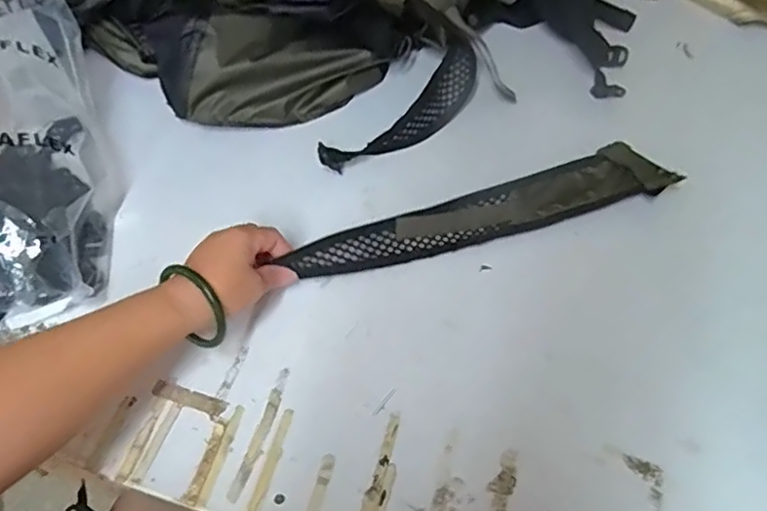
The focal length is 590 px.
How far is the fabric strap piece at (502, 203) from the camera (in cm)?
56.8
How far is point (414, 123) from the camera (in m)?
0.612
